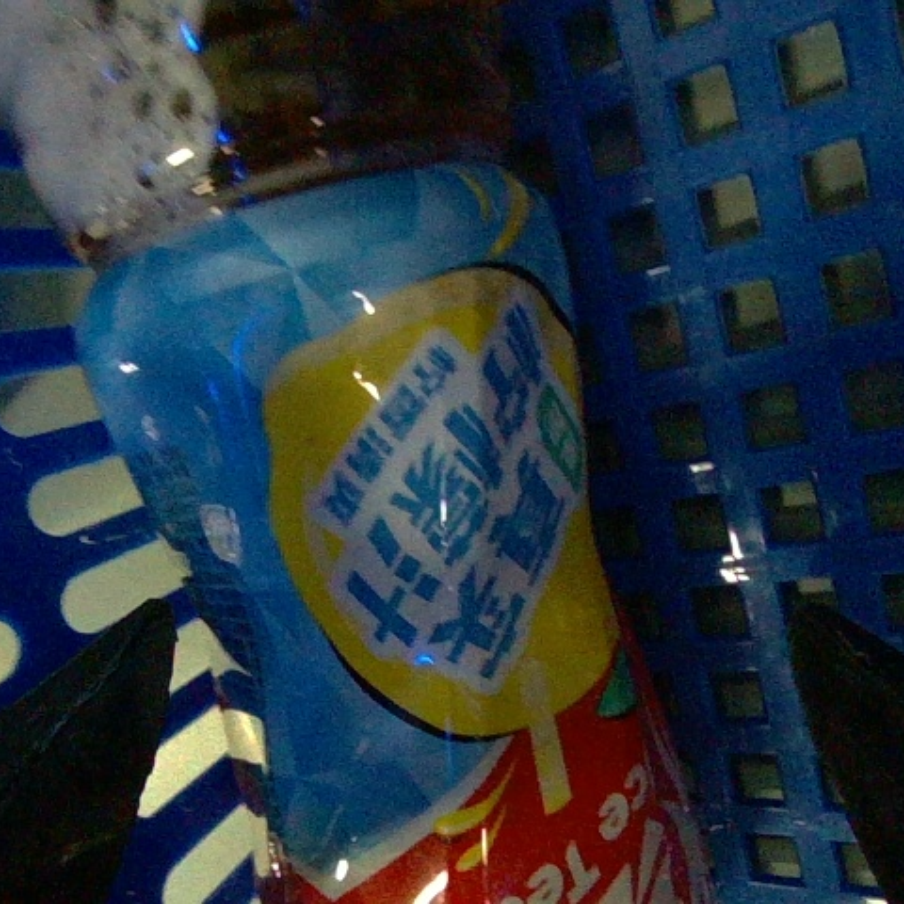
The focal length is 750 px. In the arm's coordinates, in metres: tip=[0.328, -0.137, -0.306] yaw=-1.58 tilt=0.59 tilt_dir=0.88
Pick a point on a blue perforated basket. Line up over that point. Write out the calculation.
Blue perforated basket: at (791, 283)
Where the gripper would land: (473, 629)
Gap right in the image: about 0.034 m
Gap up in the image: about 0.047 m
Image right, in the arm's axes = (cos(yaw), sin(yaw)) = (cos(-1.58), sin(-1.58)) = (-0.009, -1.000)
Image up, in the arm's axes = (-sin(yaw), cos(yaw)) = (1.000, -0.009)
Move = gap right * image right + gap up * image up = 0.034 * (-0.009, -1.000) + 0.047 * (1.000, -0.009) = (0.047, -0.034) m
New position = tip + move = (0.328, -0.137) + (0.047, -0.034) = (0.375, -0.171) m
Distance to move = sqrt(0.047^2 + (-0.034)^2) = 0.058 m
Lined up before the move (within 0.02 m)? 0.058 >= 0.02, so no
